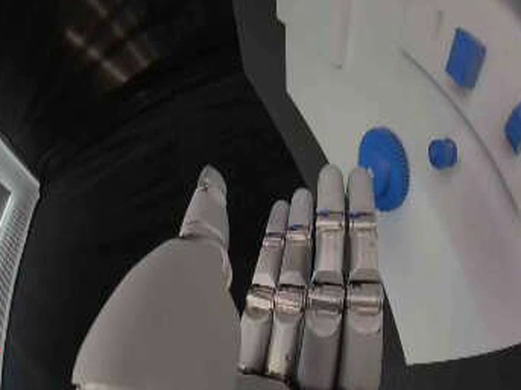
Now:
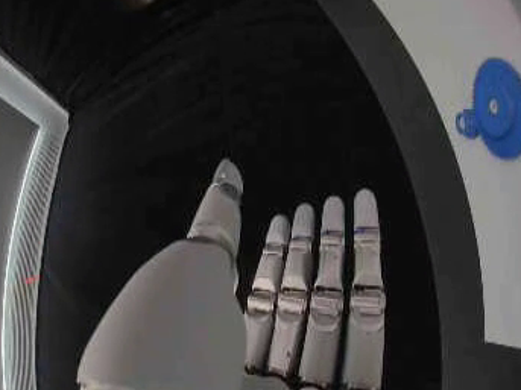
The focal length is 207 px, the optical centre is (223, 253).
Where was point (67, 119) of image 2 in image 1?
[38, 188]
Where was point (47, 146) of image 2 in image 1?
[17, 214]
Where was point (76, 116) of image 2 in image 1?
[47, 186]
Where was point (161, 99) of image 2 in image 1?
[127, 188]
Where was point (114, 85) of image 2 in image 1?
[85, 161]
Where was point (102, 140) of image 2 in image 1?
[69, 219]
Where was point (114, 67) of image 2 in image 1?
[86, 142]
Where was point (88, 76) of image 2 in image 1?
[61, 147]
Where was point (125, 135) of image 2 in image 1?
[91, 220]
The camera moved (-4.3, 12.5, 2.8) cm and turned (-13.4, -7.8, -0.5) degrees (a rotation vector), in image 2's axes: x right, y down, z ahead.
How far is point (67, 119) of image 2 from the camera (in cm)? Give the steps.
Match in image 1: (38, 188)
Lens distortion: too large to triangulate
Depth: about 124.1 cm
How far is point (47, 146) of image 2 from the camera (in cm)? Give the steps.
Match in image 1: (17, 214)
Lens distortion: too large to triangulate
Depth: about 113.6 cm
